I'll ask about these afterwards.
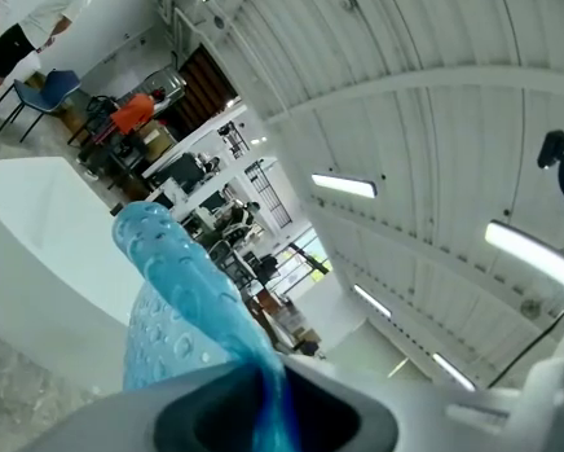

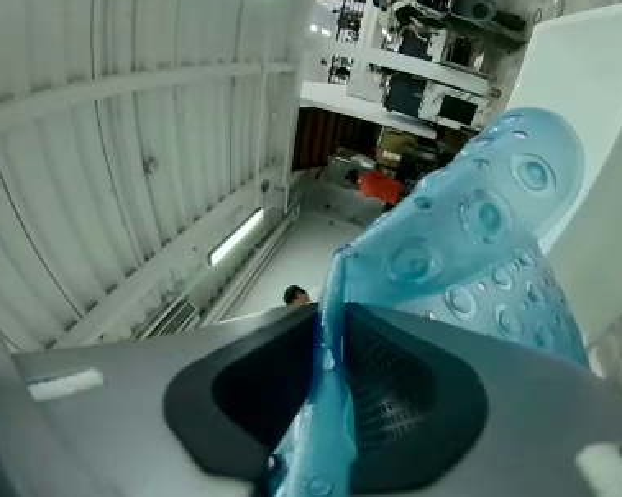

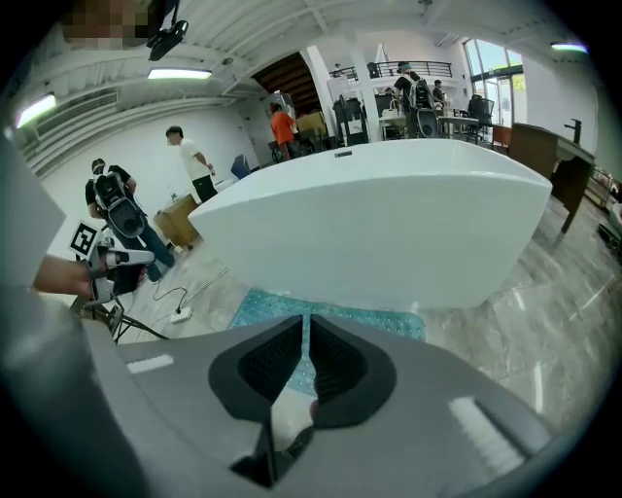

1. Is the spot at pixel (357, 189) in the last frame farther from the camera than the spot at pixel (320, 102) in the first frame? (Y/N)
N
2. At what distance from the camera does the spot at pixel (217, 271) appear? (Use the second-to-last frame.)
around 3.86 m
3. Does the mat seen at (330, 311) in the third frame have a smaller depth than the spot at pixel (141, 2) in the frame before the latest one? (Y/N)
Y
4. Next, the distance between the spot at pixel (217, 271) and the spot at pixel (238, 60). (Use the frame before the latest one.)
around 2.99 m
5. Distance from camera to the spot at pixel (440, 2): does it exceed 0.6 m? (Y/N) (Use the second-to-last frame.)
Y
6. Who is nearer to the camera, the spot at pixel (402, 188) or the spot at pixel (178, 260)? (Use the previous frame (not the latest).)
the spot at pixel (178, 260)
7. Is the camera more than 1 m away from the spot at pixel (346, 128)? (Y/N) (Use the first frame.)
Y
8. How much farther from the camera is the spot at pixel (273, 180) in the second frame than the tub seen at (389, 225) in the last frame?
3.94 m
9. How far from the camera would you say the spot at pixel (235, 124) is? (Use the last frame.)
around 3.56 m
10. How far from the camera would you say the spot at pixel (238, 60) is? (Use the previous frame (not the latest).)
around 2.20 m
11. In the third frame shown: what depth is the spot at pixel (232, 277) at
around 1.06 m
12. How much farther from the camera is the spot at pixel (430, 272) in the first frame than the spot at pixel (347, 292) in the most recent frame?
1.97 m
